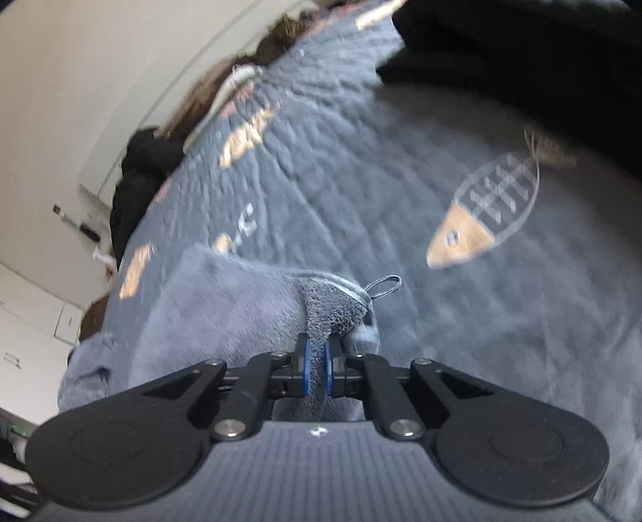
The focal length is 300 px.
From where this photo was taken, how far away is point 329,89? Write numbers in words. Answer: forty-five centimetres
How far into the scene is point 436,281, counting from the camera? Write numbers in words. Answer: eighteen centimetres
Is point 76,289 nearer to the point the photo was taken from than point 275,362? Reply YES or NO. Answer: NO
